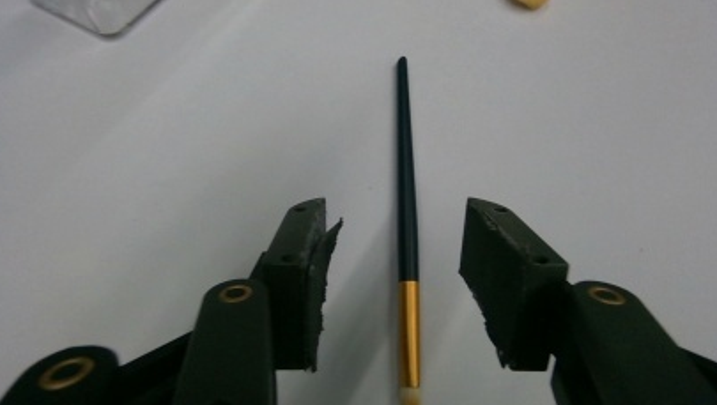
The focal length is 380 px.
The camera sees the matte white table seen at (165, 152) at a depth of 0.163 metres.
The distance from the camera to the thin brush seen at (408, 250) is 0.146 metres.
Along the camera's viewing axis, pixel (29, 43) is 0.185 metres out.
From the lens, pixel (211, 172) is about 0.160 metres away.
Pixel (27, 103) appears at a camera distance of 0.171 metres.
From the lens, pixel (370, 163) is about 0.165 metres away.
